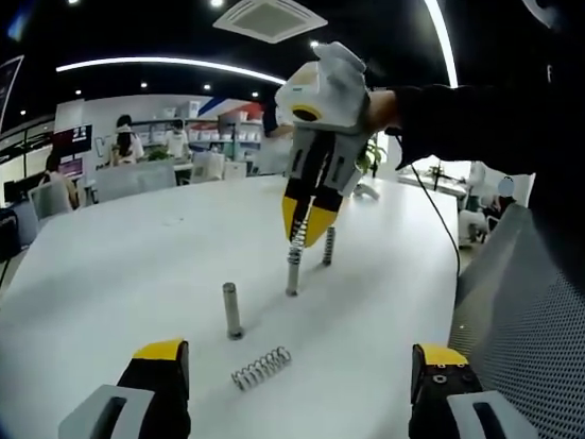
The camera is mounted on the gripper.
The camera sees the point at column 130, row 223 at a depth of 501 millimetres.
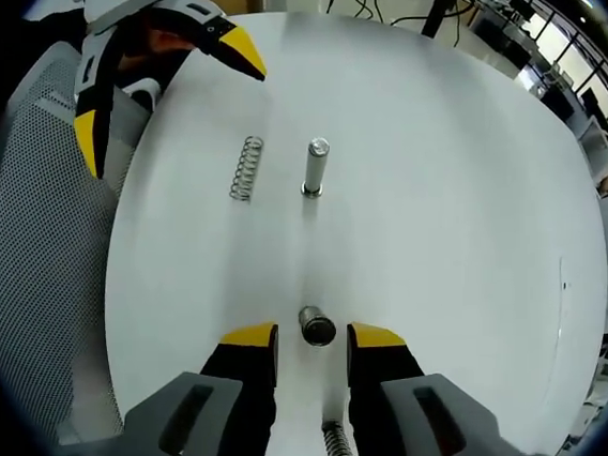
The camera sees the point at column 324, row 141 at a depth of 117 millimetres.
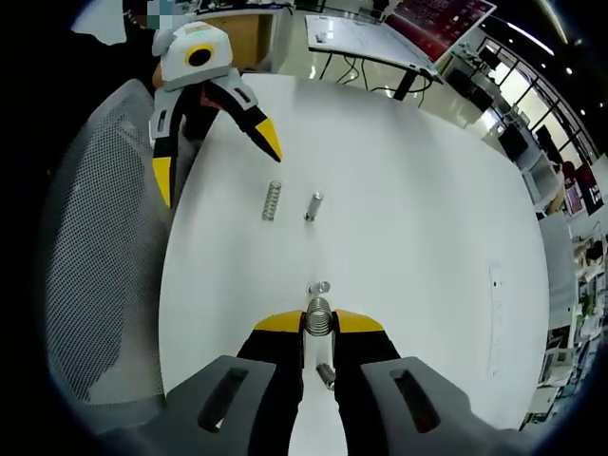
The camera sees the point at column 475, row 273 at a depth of 276 millimetres.
